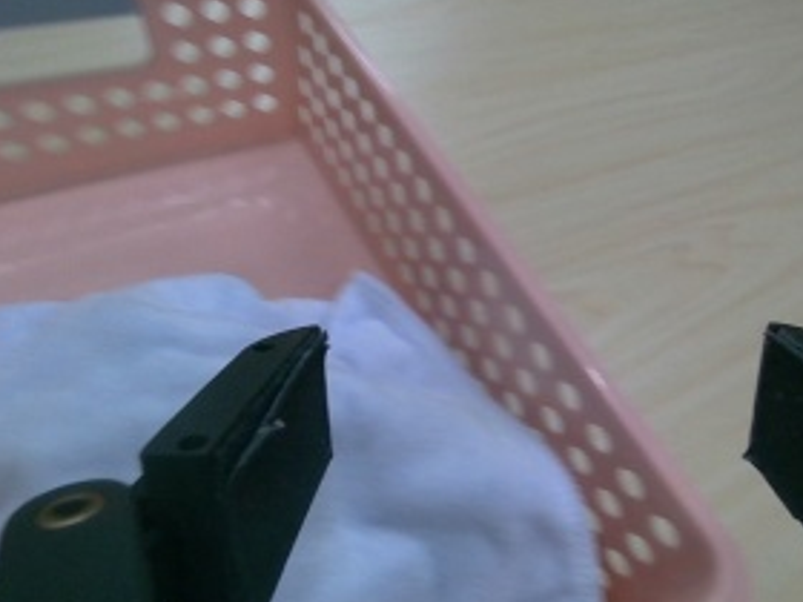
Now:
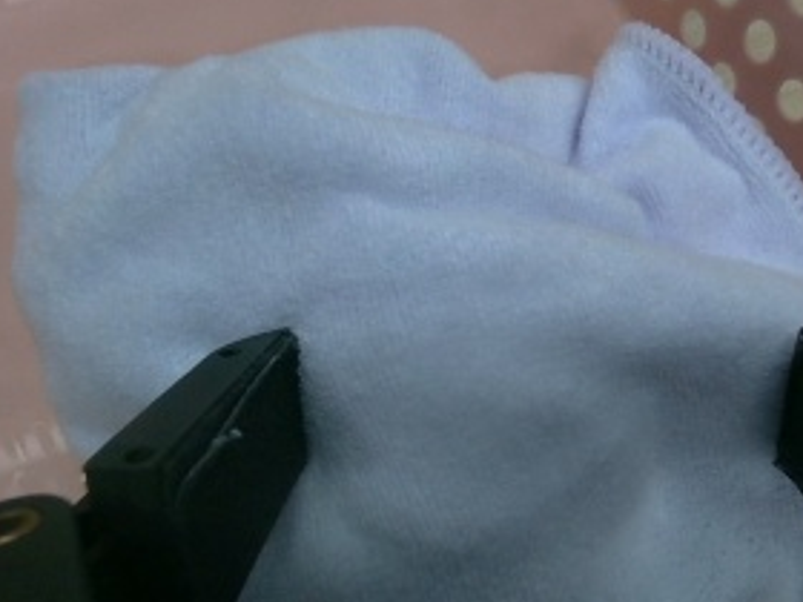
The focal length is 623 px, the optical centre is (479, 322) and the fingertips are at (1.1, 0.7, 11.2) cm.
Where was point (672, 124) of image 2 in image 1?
[375, 322]
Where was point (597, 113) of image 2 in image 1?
[333, 318]
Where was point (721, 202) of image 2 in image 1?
[401, 361]
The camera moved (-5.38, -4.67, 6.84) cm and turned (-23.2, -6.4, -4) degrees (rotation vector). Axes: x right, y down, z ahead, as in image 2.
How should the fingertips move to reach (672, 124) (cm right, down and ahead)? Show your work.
In image 1: (375, 322)
Lens distortion: small
With the camera's turn undone = (375, 322) rotated by (23.2, 6.4, 4) degrees = (450, 51)
Disparity in x = 450 - 672 = -222 px
Pixels from centre = 450 - 479 = -29 px
Depth = (focal length * move right - pixels from centre * move ahead) / disparity = (623 * (-5.38) - (-29) * 6.84) / (-222) = (-3351.74 - (-198.36)) / (-222) = -3153.38 / (-222) = 14.2 cm
Right of the camera = (x - centre x) * depth / focal length = (672 - 479) * 14.2 / 623 = 4.4 cm
Down from the camera = (y - centre y) * depth / focal length = (124 - 322) * 14.2 / 623 = -4.5 cm
Offset = (right, down, depth) - fingertips = (4.4, -4.5, 14.2) - (1.1, 0.7, 11.2) = (3.3, -5.2, 3.0) cm
Between the fingers? no
